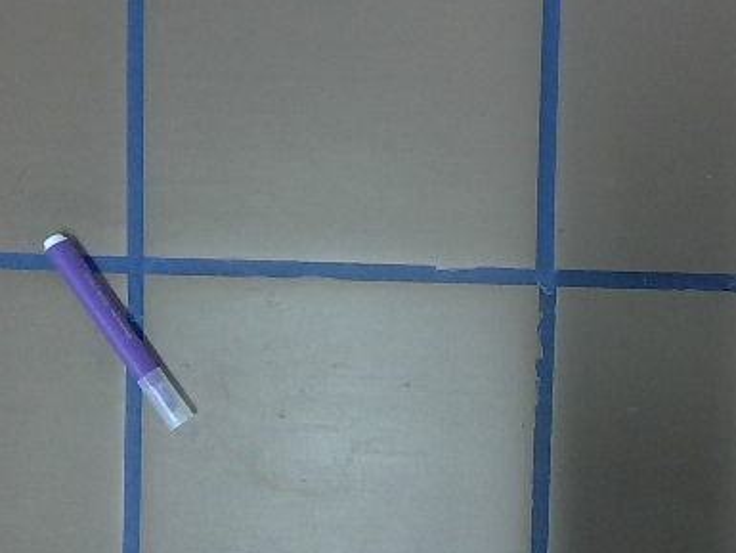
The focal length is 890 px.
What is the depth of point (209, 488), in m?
0.528
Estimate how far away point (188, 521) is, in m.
0.530
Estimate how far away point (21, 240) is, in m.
0.528
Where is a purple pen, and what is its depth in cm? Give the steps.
Location: (92, 291)
Edges: (53, 236), (184, 422)
Apparent size = sqrt((184 - 53)^2 + (422 - 236)^2) = 228 px
Physical size: about 13.4 cm
Distance from the camera = focal length * physical size / apparent size = 890 * 13.4 / 228 = 52.3 cm
